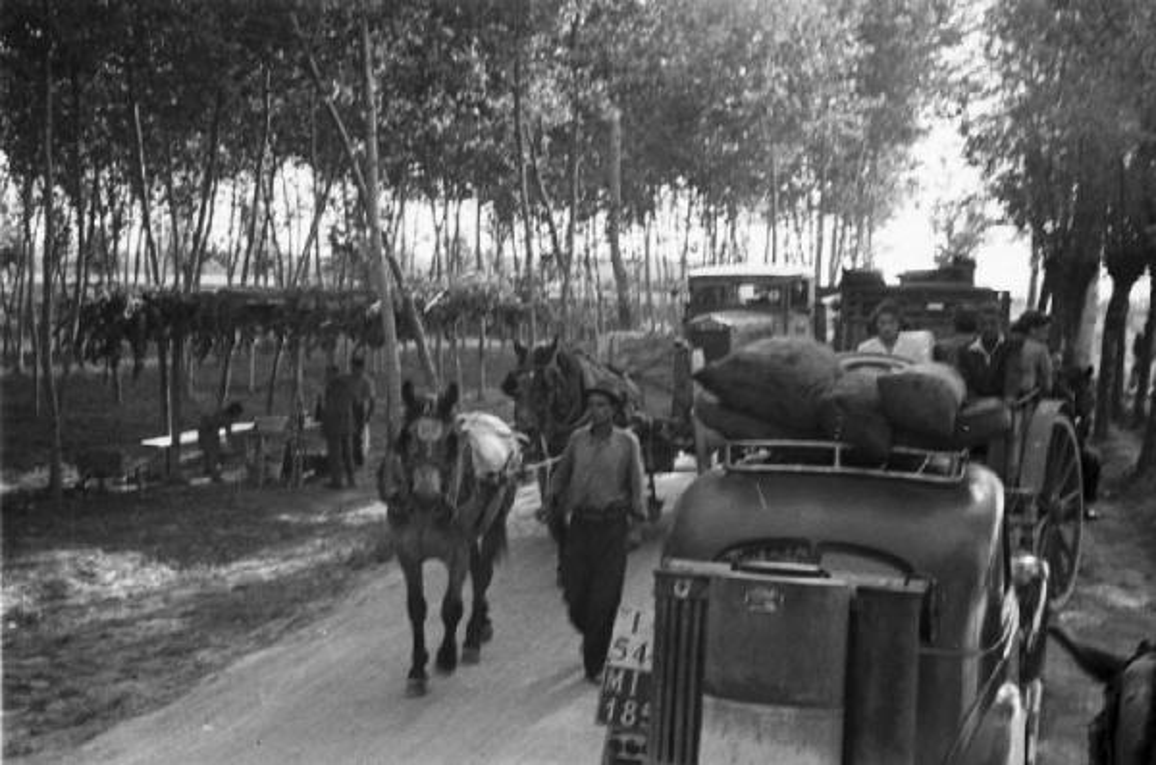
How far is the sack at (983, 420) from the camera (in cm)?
560.5
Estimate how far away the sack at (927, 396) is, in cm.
522.9
